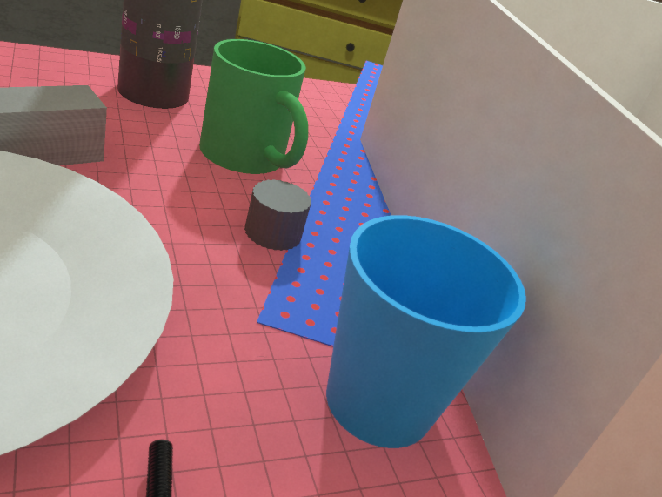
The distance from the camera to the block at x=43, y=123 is 41.1 centimetres.
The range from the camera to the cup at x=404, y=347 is 26.4 centimetres.
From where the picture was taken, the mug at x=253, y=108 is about 45.9 centimetres away.
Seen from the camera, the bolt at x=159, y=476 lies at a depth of 25.4 centimetres.
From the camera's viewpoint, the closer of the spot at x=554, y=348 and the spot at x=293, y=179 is the spot at x=554, y=348.
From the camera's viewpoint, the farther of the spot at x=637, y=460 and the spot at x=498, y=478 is the spot at x=498, y=478.
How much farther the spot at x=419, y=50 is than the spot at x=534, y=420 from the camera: 18.1 centimetres.
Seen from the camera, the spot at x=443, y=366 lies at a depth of 26.9 centimetres.
